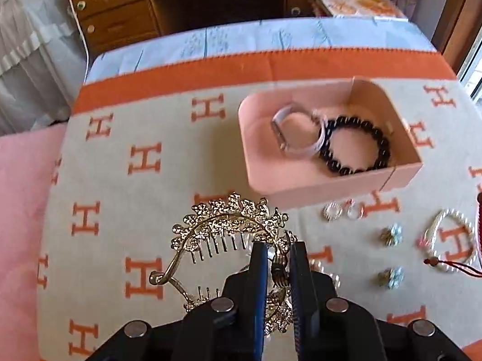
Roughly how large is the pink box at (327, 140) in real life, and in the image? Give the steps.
Actual size ≈ 18.9 cm
Edges: (244, 155), (406, 127)
Size in the image = √((406 - 244)² + (155 - 127)²) = 164 px
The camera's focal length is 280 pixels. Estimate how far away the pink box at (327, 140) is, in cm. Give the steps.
Distance = focal length × actual size / size in the image = 280 × 18.9 / 164 = 32.3 cm
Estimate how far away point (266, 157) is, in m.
0.321
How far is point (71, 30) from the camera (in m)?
0.836
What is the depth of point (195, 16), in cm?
101.8
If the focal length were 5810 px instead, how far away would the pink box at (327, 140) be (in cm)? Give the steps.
Distance = focal length × actual size / size in the image = 5810 × 18.9 / 164 = 669.6 cm
